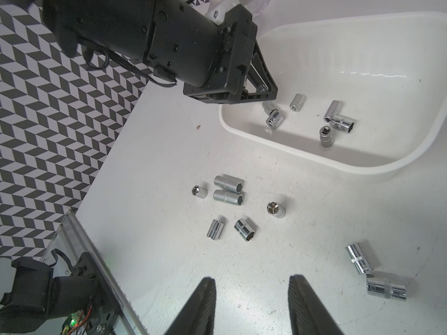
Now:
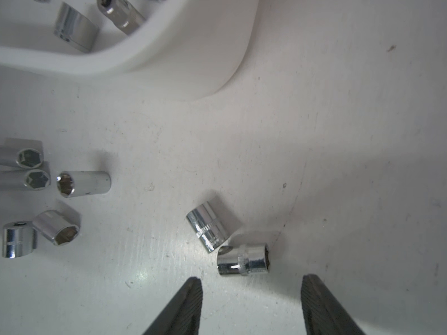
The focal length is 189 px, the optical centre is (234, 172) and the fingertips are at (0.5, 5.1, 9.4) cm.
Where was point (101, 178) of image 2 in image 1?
[281, 210]
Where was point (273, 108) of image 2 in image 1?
[413, 200]
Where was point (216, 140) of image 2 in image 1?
[368, 208]
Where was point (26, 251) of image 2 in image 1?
[215, 238]
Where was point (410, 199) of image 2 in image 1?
out of view
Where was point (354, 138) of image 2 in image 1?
out of view
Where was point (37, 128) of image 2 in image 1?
[243, 173]
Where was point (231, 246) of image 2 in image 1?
[375, 276]
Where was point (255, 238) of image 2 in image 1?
[392, 277]
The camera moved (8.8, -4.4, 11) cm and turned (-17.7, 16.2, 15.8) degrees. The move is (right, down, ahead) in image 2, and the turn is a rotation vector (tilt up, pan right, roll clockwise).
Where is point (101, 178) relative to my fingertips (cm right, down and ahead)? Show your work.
In image 1: (281, 210)
Lens distortion: small
With the camera's turn undone = (281, 210) rotated by (17.7, -16.2, -15.8) degrees = (227, 145)
Parallax in x = 227 - 101 = 126 px
Pixels from centre = 227 - 234 = -7 px
Depth = (focal length * move right - pixels from centre * move ahead) / parallax = (189 * 8.8 - (-7) * 11) / 126 = (1663.2 - (-77)) / 126 = 1740.2 / 126 = 13.8 cm
Right of the camera = (x - centre x) * depth / focal length = (101 - 234) * 13.8 / 189 = -9.7 cm
Down from the camera = (y - centre y) * depth / focal length = (178 - 172) * 13.8 / 189 = 0.4 cm
From the fingertips = (right, down, depth) - fingertips = (-9.7, 0.4, 13.8) - (0.5, 5.1, 9.4) = (-10.2, -4.7, 4.4) cm
If I closed now, would that point be between the fingertips? no
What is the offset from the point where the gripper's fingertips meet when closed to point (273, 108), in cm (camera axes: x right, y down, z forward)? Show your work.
In image 1: (413, 200)
Lens distortion: small
With the camera's turn undone = (413, 200) rotated by (17.7, -16.2, -15.8) degrees = (329, 106)
Parallax in x = 329 - 273 = 56 px
Pixels from centre = 329 - 234 = 95 px
Depth = (focal length * move right - pixels from centre * move ahead) / parallax = (189 * 8.8 - 95 * 11) / 56 = (1663.2 - 1045) / 56 = 618.2 / 56 = 11.0 cm
Right of the camera ≈ 2.3 cm
Down from the camera ≈ -3.6 cm
From the fingertips = (right, down, depth) - fingertips = (2.3, -3.6, 11.0) - (0.5, 5.1, 9.4) = (1.8, -8.7, 1.6) cm
If I closed now, would that point be between the fingertips? no
